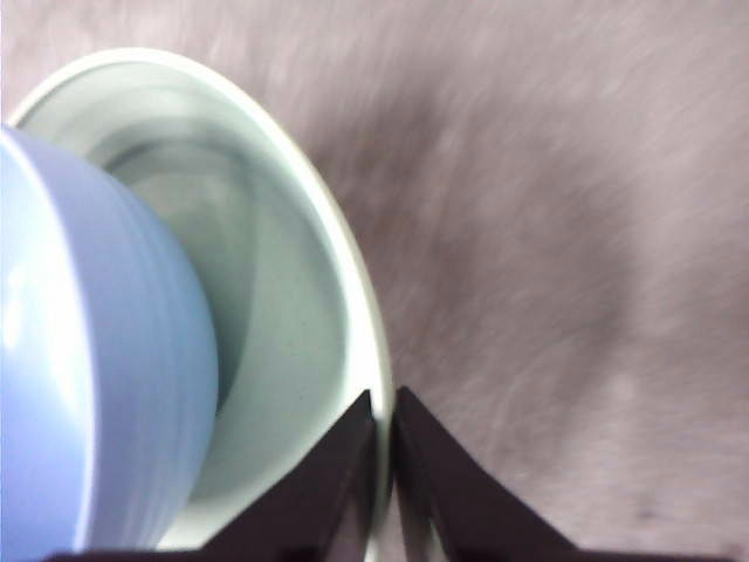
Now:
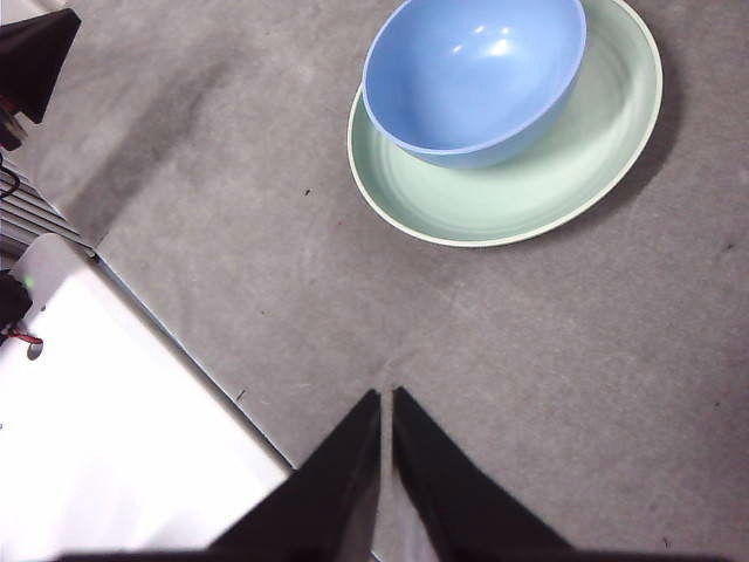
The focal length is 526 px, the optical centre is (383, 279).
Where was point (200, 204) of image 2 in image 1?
out of view
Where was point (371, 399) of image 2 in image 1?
on the gripper
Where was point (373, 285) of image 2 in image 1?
out of view
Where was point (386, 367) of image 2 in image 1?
out of view
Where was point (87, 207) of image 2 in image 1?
out of view
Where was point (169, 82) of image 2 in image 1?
out of view
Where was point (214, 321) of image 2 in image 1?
out of view
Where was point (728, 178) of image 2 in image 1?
[593, 395]
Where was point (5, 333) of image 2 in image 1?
out of view
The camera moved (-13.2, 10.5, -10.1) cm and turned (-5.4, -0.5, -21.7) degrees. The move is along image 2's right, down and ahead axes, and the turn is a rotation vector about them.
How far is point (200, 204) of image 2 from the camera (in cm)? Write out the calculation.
Match in image 1: out of view, so can't triangulate
Depth ~ 44.5 cm
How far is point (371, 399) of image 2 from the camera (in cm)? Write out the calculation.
Match in image 1: it moves with the camera, so can't triangulate
Depth ~ 11.4 cm
